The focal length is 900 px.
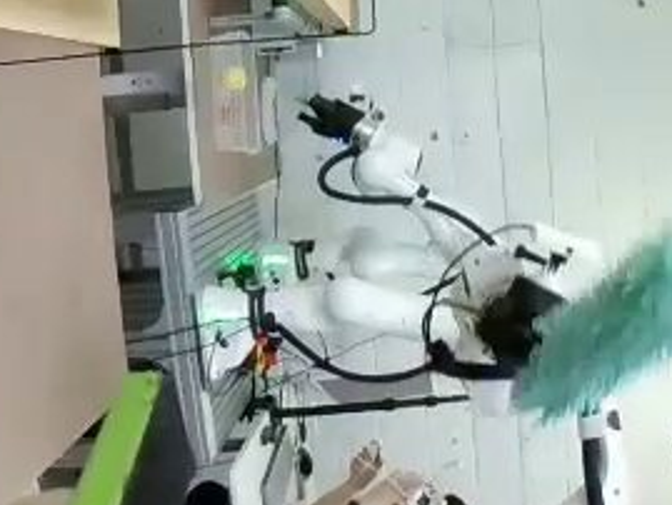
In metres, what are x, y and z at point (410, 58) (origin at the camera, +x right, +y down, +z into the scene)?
(0.316, -0.827, 3.791)

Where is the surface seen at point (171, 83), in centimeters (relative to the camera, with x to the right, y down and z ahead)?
(-39.2, -39.0, 207.6)

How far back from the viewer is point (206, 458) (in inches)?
84.21

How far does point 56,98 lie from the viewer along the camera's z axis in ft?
2.959

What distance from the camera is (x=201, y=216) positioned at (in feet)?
7.177

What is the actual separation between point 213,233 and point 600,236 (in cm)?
207.5

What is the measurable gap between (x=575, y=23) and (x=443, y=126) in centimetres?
72.3

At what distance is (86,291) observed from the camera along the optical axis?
3.212 feet

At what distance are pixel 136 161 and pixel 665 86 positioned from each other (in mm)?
2290

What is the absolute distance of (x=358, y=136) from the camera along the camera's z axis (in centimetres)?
221.5

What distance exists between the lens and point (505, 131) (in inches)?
148.97

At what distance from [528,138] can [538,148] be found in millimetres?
61

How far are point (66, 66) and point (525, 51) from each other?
3058mm

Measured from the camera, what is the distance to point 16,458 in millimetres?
771

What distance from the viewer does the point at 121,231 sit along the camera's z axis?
6.794ft

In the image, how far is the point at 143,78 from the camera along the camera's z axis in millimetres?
2076

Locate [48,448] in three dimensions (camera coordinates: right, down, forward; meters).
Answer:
(-0.282, 0.194, 0.844)
